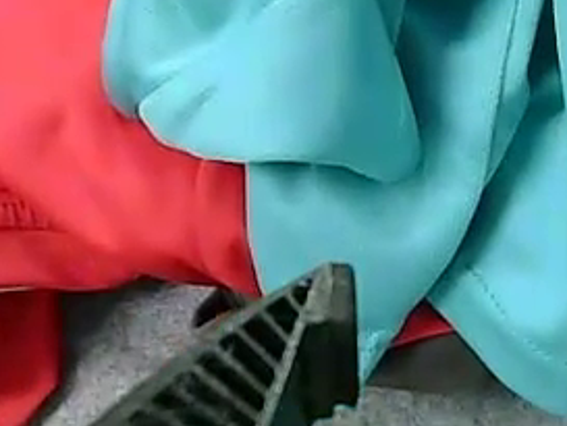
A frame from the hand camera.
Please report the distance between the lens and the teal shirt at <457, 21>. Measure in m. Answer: roughly 0.200 metres
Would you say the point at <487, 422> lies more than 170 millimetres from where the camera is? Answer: yes
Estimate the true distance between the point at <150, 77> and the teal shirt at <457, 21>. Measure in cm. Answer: roughly 6.7 centimetres
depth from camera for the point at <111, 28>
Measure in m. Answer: roughly 0.217 metres
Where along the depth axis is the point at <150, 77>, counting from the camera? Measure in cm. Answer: roughly 20.3 centimetres
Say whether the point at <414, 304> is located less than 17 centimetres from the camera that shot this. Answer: no
